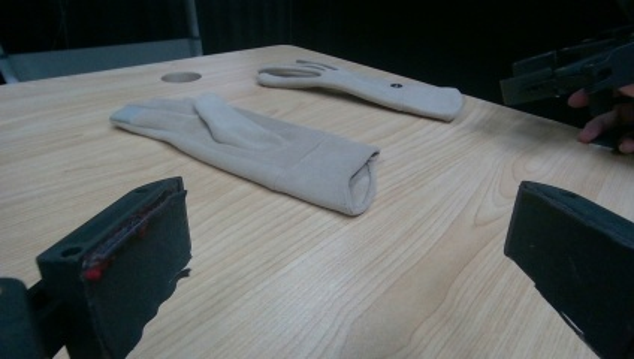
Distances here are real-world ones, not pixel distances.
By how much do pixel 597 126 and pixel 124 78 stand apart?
52.5 centimetres

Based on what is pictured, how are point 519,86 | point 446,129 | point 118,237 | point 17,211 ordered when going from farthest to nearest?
point 446,129
point 519,86
point 17,211
point 118,237

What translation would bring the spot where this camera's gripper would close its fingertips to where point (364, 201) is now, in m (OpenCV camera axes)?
(0.022, 0.007, 0.105)

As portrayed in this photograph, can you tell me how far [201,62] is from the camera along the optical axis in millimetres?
488

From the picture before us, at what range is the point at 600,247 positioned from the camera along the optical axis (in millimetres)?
63

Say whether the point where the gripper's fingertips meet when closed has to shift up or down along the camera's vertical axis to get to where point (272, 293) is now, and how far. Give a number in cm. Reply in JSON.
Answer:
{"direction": "down", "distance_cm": 4.7}

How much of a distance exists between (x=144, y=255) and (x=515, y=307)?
0.163 m

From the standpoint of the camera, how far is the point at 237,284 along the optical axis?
0.158 m

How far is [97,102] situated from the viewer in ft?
1.116

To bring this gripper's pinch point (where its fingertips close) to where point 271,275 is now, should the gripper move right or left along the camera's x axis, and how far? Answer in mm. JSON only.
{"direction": "left", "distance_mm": 33}

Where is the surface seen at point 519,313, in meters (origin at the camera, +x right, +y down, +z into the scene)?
(0.095, 0.063, 0.152)

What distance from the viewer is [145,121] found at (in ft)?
0.960

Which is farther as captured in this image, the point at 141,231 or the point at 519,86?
the point at 519,86

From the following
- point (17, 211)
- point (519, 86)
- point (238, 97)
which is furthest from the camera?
point (238, 97)

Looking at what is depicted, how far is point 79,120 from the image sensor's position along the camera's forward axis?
0.302 metres

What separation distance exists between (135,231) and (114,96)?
1.178 ft

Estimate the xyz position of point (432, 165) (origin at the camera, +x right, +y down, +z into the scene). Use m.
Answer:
(0.094, -0.012, 0.263)

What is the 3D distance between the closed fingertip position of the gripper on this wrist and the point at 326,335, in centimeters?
6.5

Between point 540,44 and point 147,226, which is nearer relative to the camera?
point 147,226

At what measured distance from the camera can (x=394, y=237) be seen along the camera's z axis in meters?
0.191

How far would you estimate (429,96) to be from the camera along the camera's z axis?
1.249 ft

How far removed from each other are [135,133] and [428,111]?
0.286 m

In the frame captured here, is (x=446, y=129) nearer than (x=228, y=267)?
No

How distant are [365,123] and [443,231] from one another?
0.158 metres

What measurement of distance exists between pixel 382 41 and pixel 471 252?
1.812 ft

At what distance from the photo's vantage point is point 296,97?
37.7 cm

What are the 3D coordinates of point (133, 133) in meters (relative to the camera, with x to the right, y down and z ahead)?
(-0.162, -0.041, 0.285)
